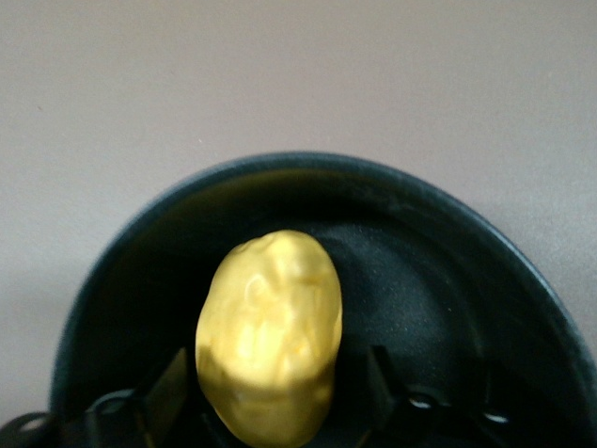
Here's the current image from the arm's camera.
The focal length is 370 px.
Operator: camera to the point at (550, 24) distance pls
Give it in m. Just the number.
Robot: 0.178
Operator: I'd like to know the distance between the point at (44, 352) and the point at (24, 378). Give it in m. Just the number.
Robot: 0.022
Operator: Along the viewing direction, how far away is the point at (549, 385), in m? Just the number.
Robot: 0.109
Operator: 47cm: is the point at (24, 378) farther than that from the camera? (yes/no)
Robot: no
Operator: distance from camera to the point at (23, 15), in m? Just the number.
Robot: 0.262
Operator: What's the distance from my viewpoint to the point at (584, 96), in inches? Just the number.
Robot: 6.7
